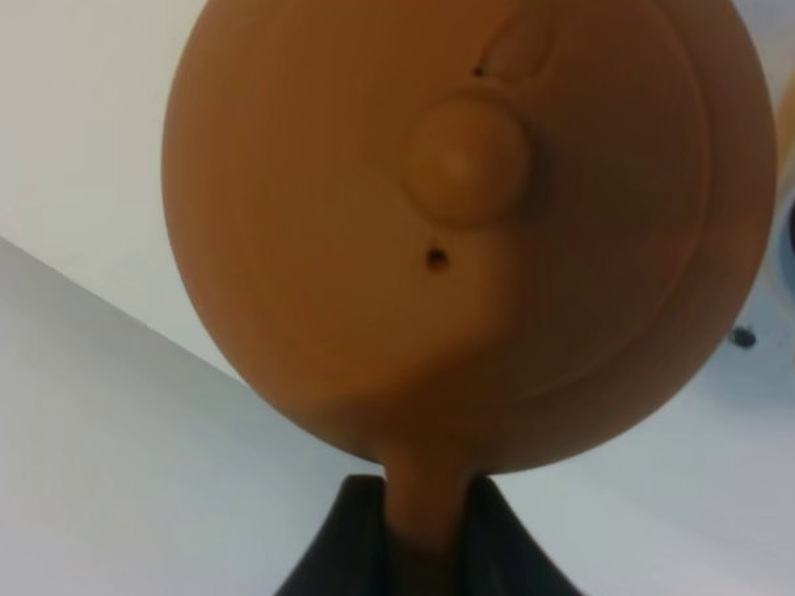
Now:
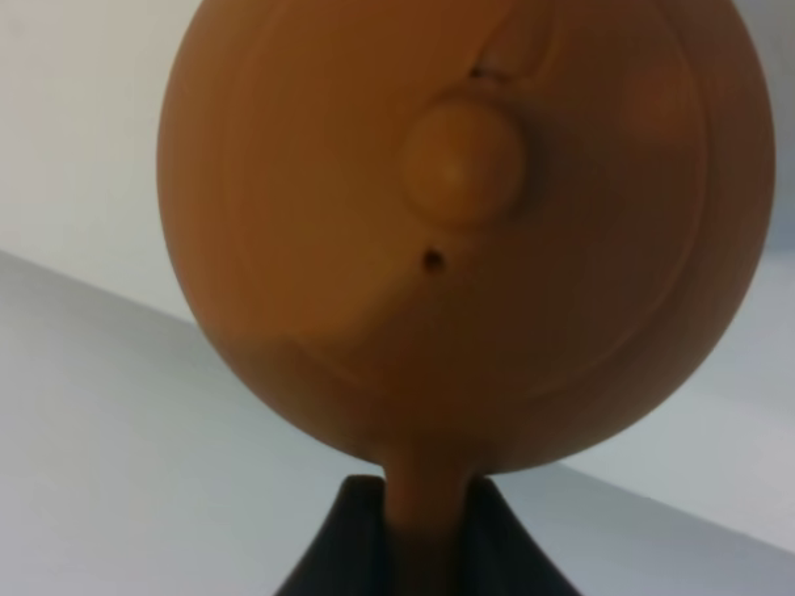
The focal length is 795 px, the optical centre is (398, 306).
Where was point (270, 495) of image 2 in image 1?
[145, 498]
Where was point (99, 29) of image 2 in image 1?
out of view
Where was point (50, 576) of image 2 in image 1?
out of view
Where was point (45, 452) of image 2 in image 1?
out of view
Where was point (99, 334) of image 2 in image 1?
[4, 296]
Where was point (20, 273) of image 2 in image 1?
out of view
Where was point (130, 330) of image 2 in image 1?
[38, 299]
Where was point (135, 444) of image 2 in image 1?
[14, 416]
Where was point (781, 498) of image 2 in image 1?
[650, 590]
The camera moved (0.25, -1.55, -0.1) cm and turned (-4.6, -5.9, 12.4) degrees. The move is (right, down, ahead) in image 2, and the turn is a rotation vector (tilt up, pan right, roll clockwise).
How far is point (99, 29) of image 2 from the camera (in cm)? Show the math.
Match in image 1: out of view, so can't triangulate
Depth ≈ 25.7 cm
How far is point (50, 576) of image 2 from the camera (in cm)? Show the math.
Match in image 1: out of view, so can't triangulate
Depth ≈ 39.5 cm
